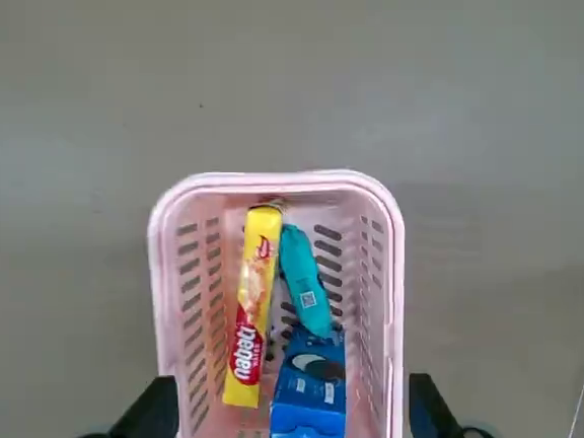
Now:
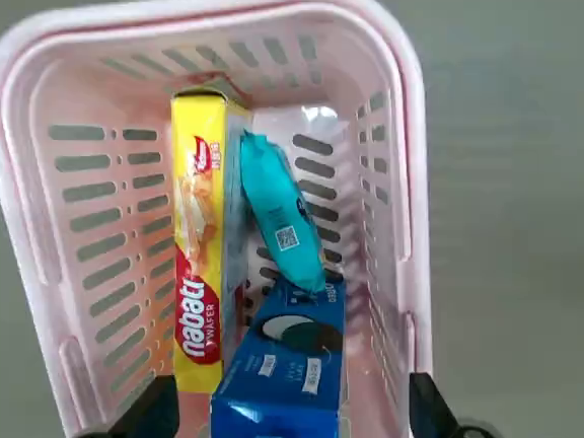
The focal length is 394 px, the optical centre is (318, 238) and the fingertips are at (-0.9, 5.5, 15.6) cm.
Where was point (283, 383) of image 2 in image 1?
[311, 396]
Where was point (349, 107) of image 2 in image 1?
[354, 210]
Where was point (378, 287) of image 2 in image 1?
[370, 338]
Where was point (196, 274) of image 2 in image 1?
[250, 323]
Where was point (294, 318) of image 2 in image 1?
[312, 356]
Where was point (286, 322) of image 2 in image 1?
[307, 359]
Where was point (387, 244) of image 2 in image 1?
[379, 313]
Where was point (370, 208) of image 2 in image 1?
[367, 283]
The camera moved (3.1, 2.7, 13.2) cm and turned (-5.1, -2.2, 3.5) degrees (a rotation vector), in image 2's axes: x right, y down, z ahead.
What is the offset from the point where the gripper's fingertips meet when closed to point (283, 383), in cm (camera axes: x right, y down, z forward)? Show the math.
Same point in image 1: (311, 396)
Lens distortion: small
Corrected for the turn = (311, 396) rotated by (5.1, 2.2, -3.5) degrees = (334, 356)
Shift in x = 334 - 283 = 51 px
Pixels from centre = 334 - 318 = 16 px
Depth = (focal length * move right - pixels from centre * move ahead) / shift = (394 * 3.1 - 16 * 13.2) / 51 = (1221.4 - 211.2) / 51 = 1010.2 / 51 = 19.8 cm
Right of the camera = (x - centre x) * depth / focal length = (283 - 318) * 19.8 / 394 = -1.8 cm
Down from the camera = (y - centre y) * depth / focal length = (383 - 238) * 19.8 / 394 = 7.3 cm
From the fingertips = (right, down, depth) - fingertips = (-1.8, 7.3, 19.8) - (-0.9, 5.5, 15.6) = (-0.9, 1.8, 4.2) cm
Is that point where the fingertips would close? no
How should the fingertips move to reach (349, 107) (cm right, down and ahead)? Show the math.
Same point in image 1: (354, 210)
Lens distortion: small
Corrected for the turn = (354, 210) rotated by (5.1, 2.2, -3.5) degrees = (367, 172)
Shift in y = 172 - 107 = 65 px
Pixels from centre = 172 - 238 = -66 px
Depth = (focal length * move down - pixels from centre * move ahead) / shift = (394 * 2.7 - (-66) * 13.2) / 65 = (1063.8 - (-871.2)) / 65 = 1935 / 65 = 29.8 cm
Right of the camera = (x - centre x) * depth / focal length = (349 - 318) * 29.8 / 394 = 2.3 cm
Down from the camera = (y - centre y) * depth / focal length = (107 - 238) * 29.8 / 394 = -9.9 cm
From the fingertips = (right, down, depth) - fingertips = (2.3, -9.9, 29.8) - (-0.9, 5.5, 15.6) = (3.2, -15.4, 14.2) cm
Is that point where the fingertips would close? no
